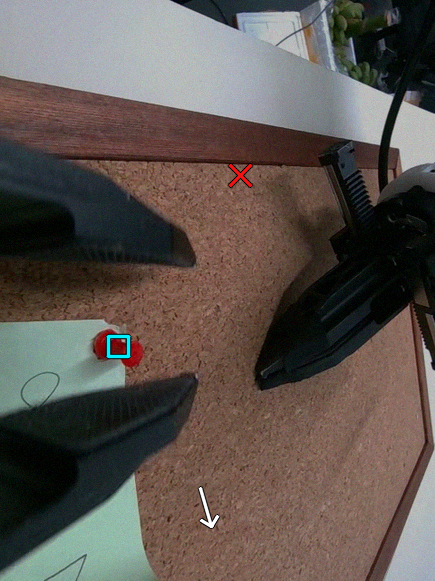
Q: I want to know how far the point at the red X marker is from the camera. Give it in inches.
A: 5.9 inches
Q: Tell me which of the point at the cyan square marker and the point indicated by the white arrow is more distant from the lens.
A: the point indicated by the white arrow
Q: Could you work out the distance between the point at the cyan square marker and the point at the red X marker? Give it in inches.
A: 3.6 inches
